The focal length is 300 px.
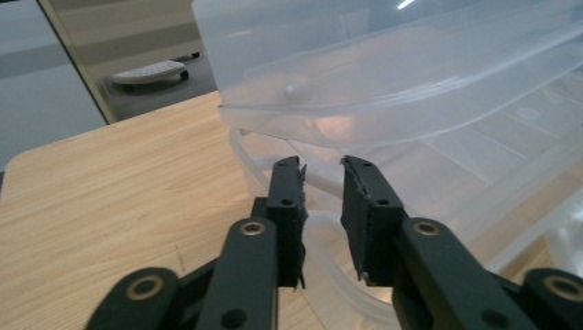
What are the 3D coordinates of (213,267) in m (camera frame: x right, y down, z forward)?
(-0.018, 0.024, 0.069)

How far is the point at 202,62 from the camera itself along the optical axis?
6.722 feet

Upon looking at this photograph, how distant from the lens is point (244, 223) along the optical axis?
0.073 m

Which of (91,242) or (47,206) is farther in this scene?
(47,206)

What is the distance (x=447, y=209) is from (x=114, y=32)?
135.4 centimetres

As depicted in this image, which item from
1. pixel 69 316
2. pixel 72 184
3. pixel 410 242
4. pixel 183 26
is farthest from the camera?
pixel 183 26

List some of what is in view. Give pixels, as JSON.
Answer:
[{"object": "raised lid", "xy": [385, 62]}]

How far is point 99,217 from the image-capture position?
11.96 inches

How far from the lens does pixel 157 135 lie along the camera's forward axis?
15.98 inches

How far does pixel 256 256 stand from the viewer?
61 millimetres

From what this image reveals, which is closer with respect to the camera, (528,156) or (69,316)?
(69,316)

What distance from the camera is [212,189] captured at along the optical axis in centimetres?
32.6

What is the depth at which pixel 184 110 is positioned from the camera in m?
0.451

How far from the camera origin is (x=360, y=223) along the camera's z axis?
8.2 centimetres

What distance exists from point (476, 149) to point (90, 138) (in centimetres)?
49.4

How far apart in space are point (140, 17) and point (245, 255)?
1.418 m

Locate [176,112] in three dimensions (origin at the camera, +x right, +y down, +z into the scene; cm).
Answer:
(-17.5, -7.9, 45.0)

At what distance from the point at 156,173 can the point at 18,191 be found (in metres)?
0.154
